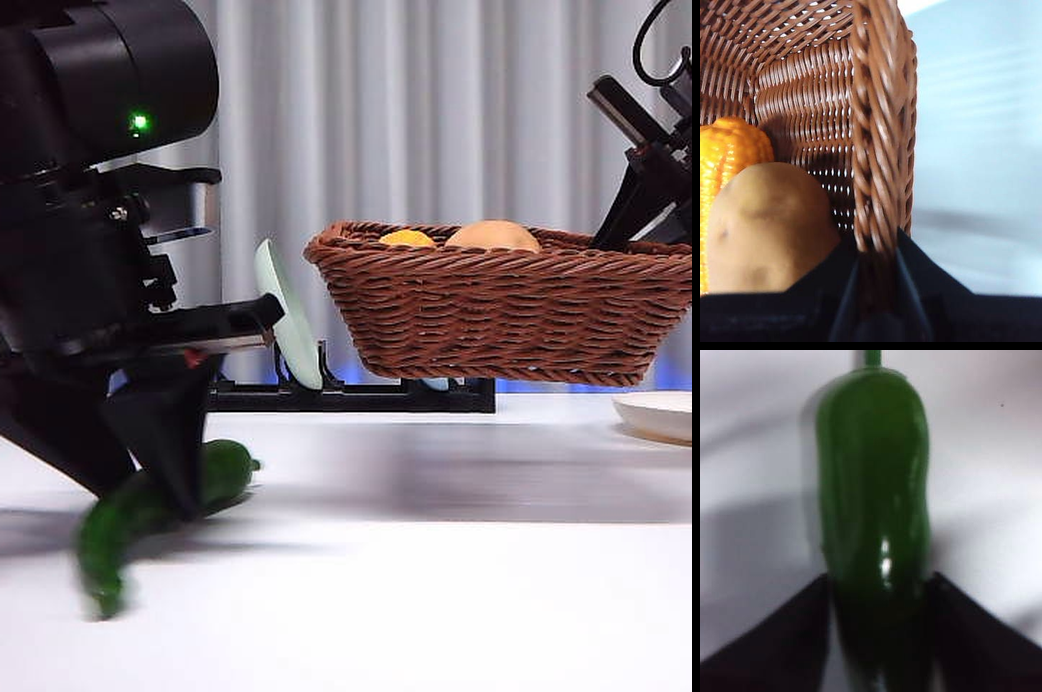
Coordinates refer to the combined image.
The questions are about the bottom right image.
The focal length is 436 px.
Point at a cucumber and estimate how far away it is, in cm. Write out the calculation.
Position in the image: (876, 509)
Opposite edges: (820, 528), (929, 525)
Span in pixels = √((929 - 820)² + (528 - 525)²) = 109 px
Physical span ≈ 3.1 cm
Depth = focal length × physical span / span in pixels = 436 × 3.1 / 109 = 12.4 cm
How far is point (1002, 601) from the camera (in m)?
0.14
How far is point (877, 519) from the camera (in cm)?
11.5
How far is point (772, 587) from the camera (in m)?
0.14
